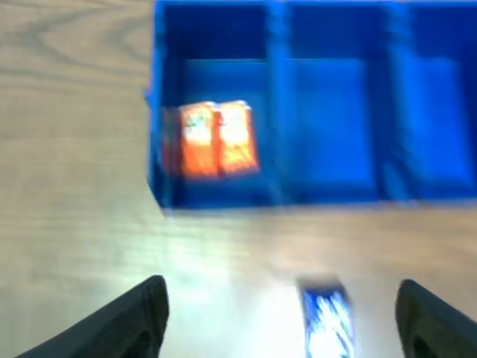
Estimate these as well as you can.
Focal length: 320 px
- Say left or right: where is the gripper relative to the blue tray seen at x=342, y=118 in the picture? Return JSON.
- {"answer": "left"}
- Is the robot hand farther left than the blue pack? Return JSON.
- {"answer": true}
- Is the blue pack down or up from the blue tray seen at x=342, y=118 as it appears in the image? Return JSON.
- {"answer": "down"}
